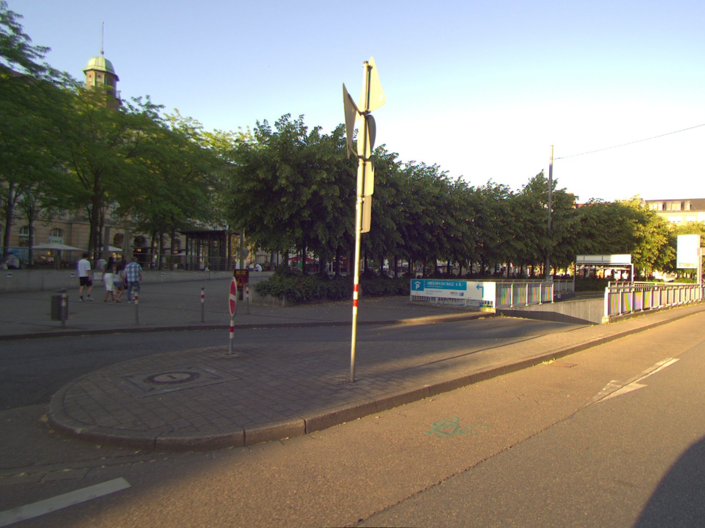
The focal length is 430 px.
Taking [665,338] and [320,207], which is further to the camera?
[320,207]

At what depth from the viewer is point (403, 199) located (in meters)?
23.4

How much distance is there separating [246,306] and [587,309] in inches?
722

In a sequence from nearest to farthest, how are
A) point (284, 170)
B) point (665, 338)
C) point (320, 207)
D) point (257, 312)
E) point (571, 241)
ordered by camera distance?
point (665, 338), point (257, 312), point (284, 170), point (320, 207), point (571, 241)

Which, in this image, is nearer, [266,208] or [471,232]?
[266,208]

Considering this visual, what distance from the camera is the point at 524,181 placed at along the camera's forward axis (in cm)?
3398

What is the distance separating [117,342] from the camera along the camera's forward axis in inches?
352

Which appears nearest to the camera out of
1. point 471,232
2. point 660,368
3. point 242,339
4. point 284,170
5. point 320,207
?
point 660,368

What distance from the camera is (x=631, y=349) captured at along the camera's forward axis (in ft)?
29.0

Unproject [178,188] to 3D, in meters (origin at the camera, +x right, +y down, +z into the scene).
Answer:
(-13.04, -5.45, 33.25)

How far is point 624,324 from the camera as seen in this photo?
1233 cm

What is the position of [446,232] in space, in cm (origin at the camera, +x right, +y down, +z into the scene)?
(581, -189, 2649)

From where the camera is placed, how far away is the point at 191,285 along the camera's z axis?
78.8 ft

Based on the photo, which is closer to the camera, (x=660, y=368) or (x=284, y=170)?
(x=660, y=368)

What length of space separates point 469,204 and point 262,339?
20419 millimetres

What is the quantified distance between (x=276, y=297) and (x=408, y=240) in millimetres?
10147

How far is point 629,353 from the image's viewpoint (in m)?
8.31

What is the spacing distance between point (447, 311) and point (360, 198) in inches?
387

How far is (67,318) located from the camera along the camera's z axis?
1212 centimetres

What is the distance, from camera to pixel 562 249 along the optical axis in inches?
1295

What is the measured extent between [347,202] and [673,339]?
1254cm

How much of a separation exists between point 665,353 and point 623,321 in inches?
186

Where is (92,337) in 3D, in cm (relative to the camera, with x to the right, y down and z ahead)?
(-574, 156, 988)
